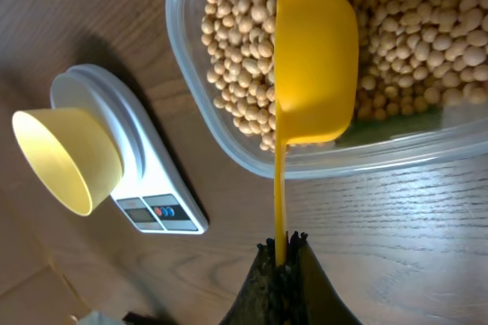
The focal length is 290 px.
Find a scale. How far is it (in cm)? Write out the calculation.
Location: (150, 194)
Endpoints: (71, 67), (180, 233)
Size in the image = sqrt((180 - 71)^2 + (233 - 67)^2) = 199 px
Real size: about 21.7 cm
Distance from the camera = focal length * real size / size in the image = 290 * 21.7 / 199 = 31.6 cm
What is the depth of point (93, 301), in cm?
87.3
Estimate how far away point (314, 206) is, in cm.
25.2
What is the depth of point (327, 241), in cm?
26.1
